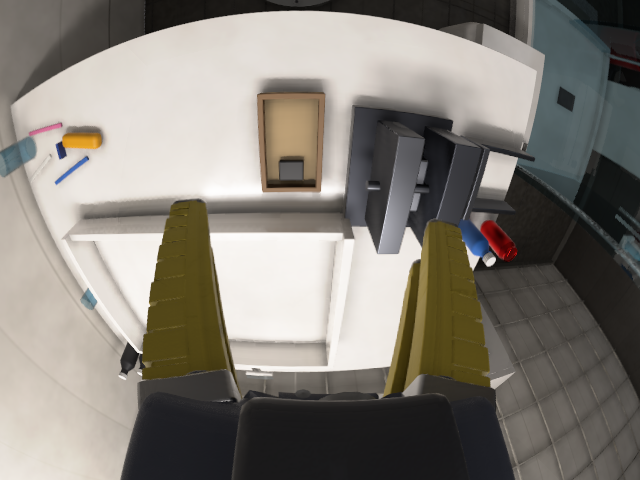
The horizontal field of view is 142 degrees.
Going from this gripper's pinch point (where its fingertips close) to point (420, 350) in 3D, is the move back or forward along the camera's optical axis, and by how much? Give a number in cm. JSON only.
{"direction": "back", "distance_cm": 7.8}

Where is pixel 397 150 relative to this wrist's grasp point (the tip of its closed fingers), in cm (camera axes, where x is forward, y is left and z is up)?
(17.1, -10.5, 11.9)

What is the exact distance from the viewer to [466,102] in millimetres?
399

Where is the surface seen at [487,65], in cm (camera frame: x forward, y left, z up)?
(34.8, -32.9, 34.3)

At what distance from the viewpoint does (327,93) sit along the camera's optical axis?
39.5 cm

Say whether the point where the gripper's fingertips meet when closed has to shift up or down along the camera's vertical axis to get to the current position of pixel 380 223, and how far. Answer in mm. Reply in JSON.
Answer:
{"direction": "up", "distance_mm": 26}

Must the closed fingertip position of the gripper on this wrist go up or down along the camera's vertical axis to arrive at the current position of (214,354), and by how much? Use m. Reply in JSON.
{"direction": "down", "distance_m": 0.030}

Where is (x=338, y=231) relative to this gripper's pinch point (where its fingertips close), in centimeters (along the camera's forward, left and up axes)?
(32.8, -3.6, 1.5)

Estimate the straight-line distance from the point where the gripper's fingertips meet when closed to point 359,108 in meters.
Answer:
0.331

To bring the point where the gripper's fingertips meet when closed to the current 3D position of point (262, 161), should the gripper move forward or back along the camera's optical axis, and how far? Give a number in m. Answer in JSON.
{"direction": "forward", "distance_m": 0.280}

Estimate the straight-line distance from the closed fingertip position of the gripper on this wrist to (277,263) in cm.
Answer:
47.1

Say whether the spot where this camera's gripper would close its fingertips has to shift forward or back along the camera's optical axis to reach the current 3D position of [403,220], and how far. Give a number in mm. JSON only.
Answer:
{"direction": "forward", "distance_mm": 238}

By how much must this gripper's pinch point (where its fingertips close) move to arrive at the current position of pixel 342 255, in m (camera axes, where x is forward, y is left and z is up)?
(0.333, -0.044, -0.029)

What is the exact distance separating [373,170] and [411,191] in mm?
104

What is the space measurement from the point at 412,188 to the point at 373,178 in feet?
0.330

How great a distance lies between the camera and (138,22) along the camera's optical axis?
0.709m

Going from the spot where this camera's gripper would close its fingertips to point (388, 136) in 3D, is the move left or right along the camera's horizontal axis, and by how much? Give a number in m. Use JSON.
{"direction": "right", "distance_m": 0.102}

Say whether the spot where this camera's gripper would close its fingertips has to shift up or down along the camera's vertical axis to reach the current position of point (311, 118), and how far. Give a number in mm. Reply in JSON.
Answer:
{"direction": "up", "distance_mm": 206}

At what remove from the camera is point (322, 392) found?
3.582 feet

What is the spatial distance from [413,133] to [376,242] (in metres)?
0.188
